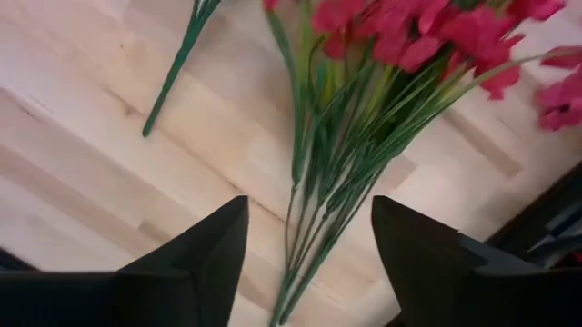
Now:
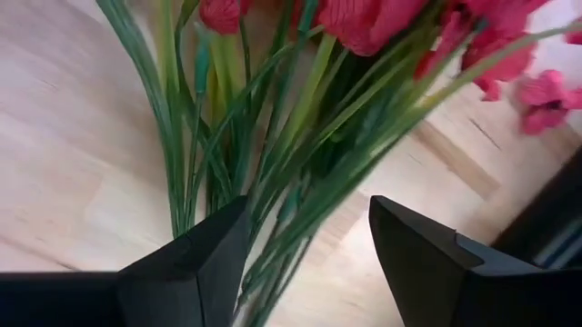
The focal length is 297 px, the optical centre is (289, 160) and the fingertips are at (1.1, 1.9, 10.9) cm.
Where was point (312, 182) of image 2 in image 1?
[376, 146]
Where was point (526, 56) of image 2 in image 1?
[515, 72]
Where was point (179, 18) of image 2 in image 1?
[312, 48]
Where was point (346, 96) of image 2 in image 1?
[399, 95]
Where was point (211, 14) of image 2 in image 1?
[328, 49]
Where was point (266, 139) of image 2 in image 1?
[351, 118]
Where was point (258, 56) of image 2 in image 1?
[352, 70]
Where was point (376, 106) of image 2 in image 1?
[420, 101]
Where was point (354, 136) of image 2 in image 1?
[404, 118]
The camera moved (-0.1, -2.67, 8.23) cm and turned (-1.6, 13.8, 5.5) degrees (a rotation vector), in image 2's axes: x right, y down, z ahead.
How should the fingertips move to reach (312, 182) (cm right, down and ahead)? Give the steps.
Same point in image 1: (376, 146)
Lens distortion: small
Corrected for the turn = (376, 146) rotated by (1.6, -13.8, -5.5) degrees = (300, 134)
Shift in y = 134 − 182 = -48 px
Pixels from centre = 134 − 160 = -26 px
Depth = (focal length × move down − pixels from centre × move ahead) ÷ shift = (297 × (-2.67) − (-26) × 8.23) ÷ (-48) = (-792.99 − (-213.98)) ÷ (-48) = -579.01 ÷ (-48) = 12.1 cm
Right of the camera = (x − centre x) × depth ÷ focal length = (312 − 289) × 12.1 ÷ 297 = 0.9 cm
Down from the camera = (y − centre y) × depth ÷ focal length = (182 − 160) × 12.1 ÷ 297 = 0.9 cm
From the fingertips = (right, down, depth) − fingertips = (0.9, 0.9, 12.1) − (1.1, 1.9, 10.9) = (-0.2, -1.0, 1.2) cm
Between the fingers? maybe
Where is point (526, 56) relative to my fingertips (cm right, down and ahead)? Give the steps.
Same point in image 1: (515, 72)
Lens distortion: small
Corrected for the turn = (515, 72) rotated by (1.6, -13.8, -5.5) degrees = (411, 59)
Shift in x = 411 − 526 = -115 px
Pixels from centre = 411 − 289 = 122 px
Depth = (focal length × move right − pixels from centre × move ahead) ÷ shift = (297 × (-0.1) − 122 × 8.23) ÷ (-115) = (-29.7 − 1004.06) ÷ (-115) = -1033.76 ÷ (-115) = 9.0 cm
Right of the camera ≈ 7.3 cm
Down from the camera ≈ -3.2 cm
From the fingertips = (right, down, depth) − fingertips = (7.3, -3.2, 9.0) − (1.1, 1.9, 10.9) = (6.2, -5.1, -1.9) cm
Between the fingers? no
